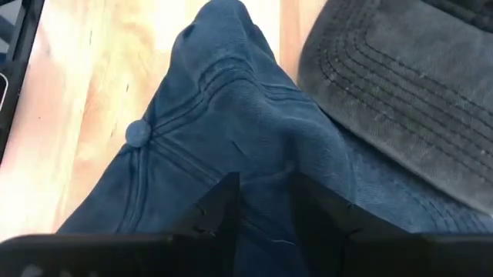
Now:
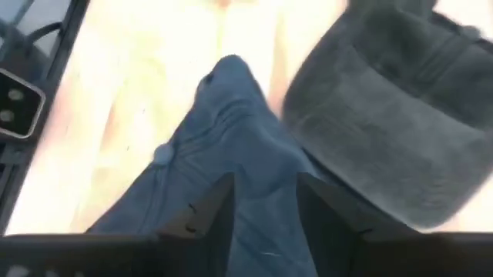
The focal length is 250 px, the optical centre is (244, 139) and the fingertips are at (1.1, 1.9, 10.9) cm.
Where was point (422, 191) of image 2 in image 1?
out of view
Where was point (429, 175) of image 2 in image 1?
out of view
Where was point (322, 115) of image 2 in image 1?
[353, 71]
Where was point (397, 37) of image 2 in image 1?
out of view
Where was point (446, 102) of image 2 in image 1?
out of view
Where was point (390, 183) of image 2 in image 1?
[459, 159]
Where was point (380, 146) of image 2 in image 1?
[443, 106]
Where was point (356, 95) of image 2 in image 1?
[402, 41]
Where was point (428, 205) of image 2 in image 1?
out of view
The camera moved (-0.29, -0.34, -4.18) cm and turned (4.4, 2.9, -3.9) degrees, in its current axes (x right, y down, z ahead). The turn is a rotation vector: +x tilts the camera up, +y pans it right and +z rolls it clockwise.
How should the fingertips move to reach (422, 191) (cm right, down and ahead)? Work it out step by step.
In image 1: out of view, so can't triangulate
Depth by eye ≈ 15.5 cm
Right of the camera ≈ 11.2 cm
Down from the camera ≈ 3.3 cm
From the fingertips = (right, down, depth) − fingertips = (11.2, 3.3, 15.5) − (1.1, 1.9, 10.9) = (10.1, 1.4, 4.6) cm
If I closed now, would that point be between the fingertips? no
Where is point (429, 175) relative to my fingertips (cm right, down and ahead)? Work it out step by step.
In image 1: out of view, so can't triangulate
Depth by eye ≈ 15.5 cm
Right of the camera = (x − centre x) × depth / focal length = (429 − 244) × 15.5 / 250 = 11.5 cm
Down from the camera = (y − centre y) × depth / focal length = (175 − 139) × 15.5 / 250 = 2.2 cm
From the fingertips = (right, down, depth) − fingertips = (11.5, 2.2, 15.5) − (1.1, 1.9, 10.9) = (10.4, 0.3, 4.6) cm
If I closed now, would that point be between the fingertips? no
